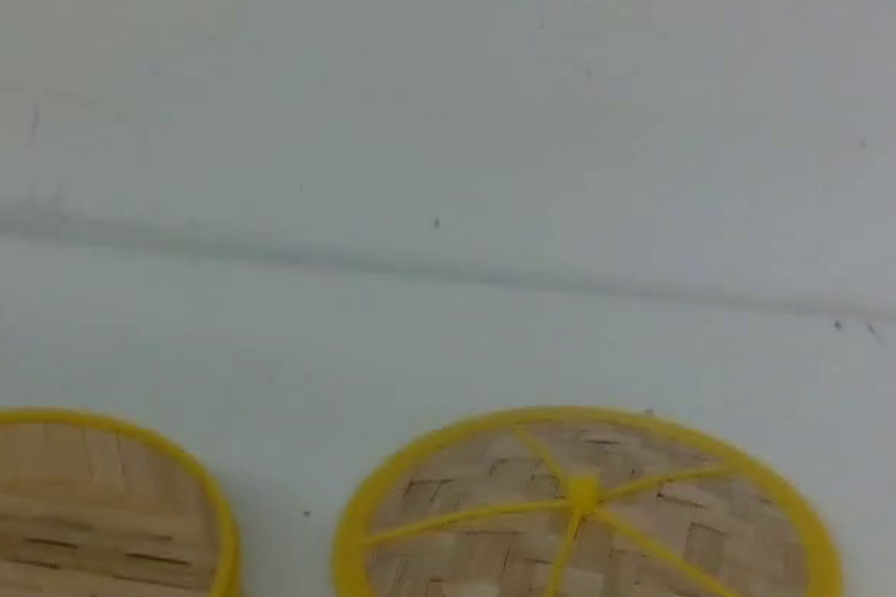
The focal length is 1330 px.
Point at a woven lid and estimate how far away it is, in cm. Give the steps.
Location: (586, 568)
Edges: (338, 584), (837, 584)
Apparent size = 837 - 338 = 499 px
Actual size: about 20.6 cm
Distance from the camera = focal length * actual size / apparent size = 1330 * 20.6 / 499 = 54.9 cm
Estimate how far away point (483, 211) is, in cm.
79.0
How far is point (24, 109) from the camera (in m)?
0.842
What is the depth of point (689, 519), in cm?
56.6
